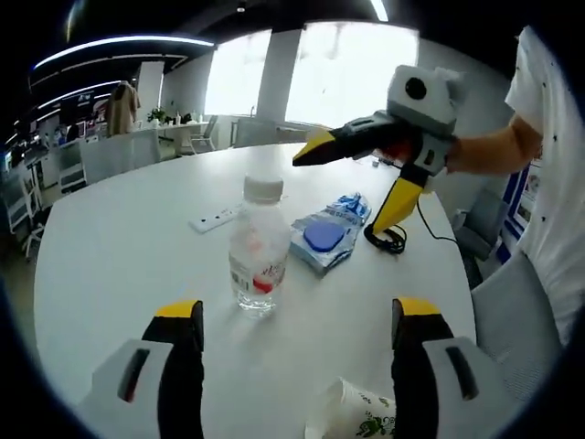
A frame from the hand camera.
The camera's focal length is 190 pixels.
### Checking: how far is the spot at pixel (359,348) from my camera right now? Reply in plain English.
Estimated at 0.196 m.

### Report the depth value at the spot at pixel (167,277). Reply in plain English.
That's 0.235 m.

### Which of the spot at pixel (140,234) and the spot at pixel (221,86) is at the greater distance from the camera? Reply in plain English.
The spot at pixel (221,86) is deeper.

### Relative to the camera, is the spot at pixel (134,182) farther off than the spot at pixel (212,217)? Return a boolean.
true

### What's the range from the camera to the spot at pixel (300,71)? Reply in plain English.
Around 2.320 m.

